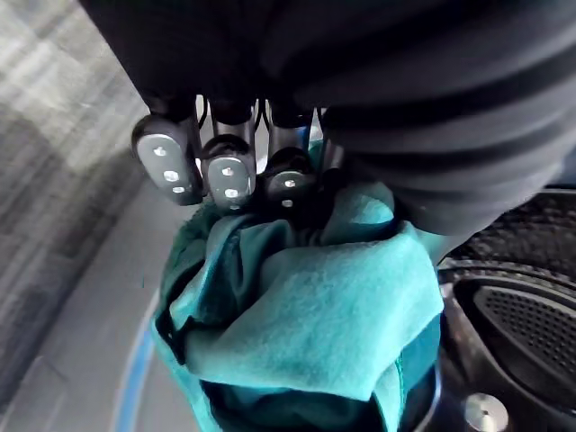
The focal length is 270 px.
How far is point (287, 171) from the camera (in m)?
0.091
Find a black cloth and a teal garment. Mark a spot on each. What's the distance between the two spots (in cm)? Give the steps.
Black cloth: at (448, 94), depth: about 4.9 cm
Teal garment: at (286, 328), depth: about 7.1 cm
Gap in the image plane: about 5.9 cm
Depth gap = 7.1 - 4.9 = 2.2 cm
Total distance = sqrt(gap in the image plane^2 + depth gap^2) = sqrt(5.9^2 + 2.2^2) = 6.3 cm
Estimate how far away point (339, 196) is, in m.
0.085
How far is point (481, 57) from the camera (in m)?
0.042
